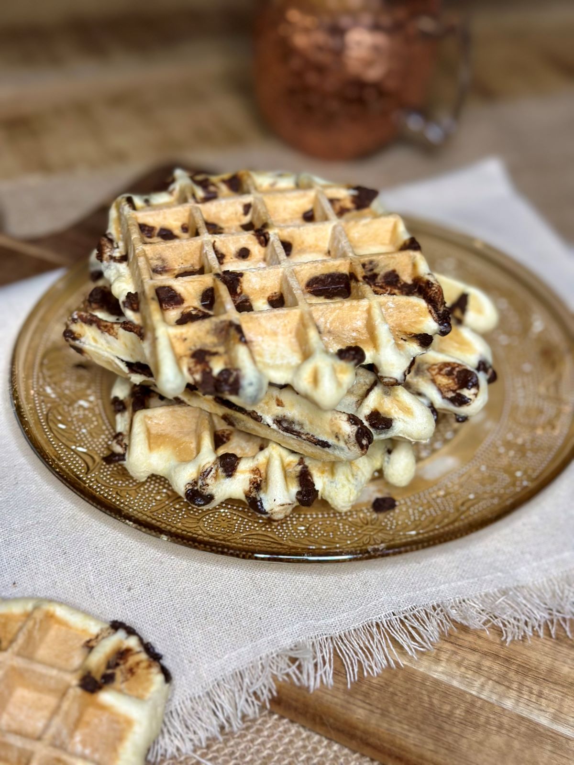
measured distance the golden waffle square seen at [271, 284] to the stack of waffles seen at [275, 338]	29 millimeters
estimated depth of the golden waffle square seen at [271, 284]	403 millimeters
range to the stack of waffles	380 millimeters
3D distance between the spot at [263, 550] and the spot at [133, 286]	95 millimeters
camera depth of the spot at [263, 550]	379 millimeters
